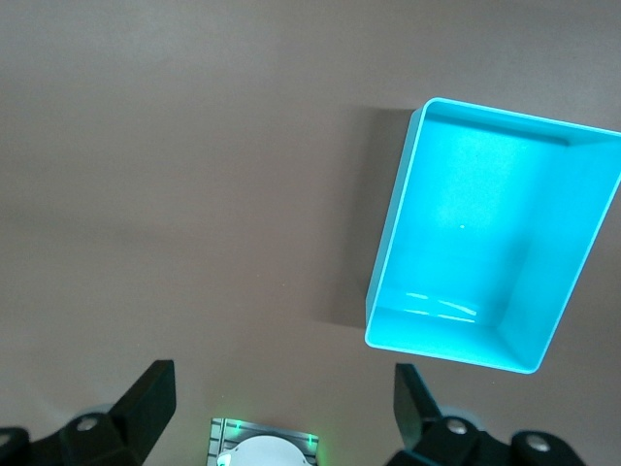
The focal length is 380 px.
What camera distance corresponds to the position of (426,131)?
0.519 meters

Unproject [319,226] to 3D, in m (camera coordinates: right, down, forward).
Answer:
(0.010, -0.012, 0.564)

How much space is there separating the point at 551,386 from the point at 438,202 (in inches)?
15.20

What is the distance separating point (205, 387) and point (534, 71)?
702mm

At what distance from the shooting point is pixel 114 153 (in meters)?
0.542

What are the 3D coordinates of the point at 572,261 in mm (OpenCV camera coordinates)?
(328, 34, 469)

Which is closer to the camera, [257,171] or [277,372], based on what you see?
[257,171]

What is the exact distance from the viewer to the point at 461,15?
1.563 ft

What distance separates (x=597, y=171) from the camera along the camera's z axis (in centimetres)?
45.8

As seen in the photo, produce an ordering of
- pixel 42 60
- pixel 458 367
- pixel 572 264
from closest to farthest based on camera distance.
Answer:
pixel 572 264, pixel 42 60, pixel 458 367

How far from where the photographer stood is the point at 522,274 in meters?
0.568

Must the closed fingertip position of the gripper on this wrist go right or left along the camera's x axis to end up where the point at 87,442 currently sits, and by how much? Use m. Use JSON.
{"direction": "left", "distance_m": 0.048}

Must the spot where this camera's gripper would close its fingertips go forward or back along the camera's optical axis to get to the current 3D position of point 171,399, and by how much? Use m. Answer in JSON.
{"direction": "back", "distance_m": 0.019}

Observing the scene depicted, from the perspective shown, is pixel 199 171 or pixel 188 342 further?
pixel 188 342

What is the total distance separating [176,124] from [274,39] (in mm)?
179

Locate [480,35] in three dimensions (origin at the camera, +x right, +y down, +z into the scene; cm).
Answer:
(21.8, -25.8, 48.2)

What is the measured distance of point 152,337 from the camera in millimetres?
629

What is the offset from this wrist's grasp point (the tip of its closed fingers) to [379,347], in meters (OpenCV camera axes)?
(0.099, 0.089, 0.331)

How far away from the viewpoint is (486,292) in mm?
585

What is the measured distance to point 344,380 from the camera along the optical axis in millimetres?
640

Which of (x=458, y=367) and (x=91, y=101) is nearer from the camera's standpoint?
(x=91, y=101)

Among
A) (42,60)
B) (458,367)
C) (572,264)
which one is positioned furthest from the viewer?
(458,367)

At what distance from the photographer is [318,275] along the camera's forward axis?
0.586 metres

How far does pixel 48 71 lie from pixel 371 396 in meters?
0.701

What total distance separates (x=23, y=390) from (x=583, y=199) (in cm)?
94.5

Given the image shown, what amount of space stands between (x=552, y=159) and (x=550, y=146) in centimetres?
2.0

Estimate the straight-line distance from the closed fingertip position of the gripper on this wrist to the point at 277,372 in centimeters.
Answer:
51.0
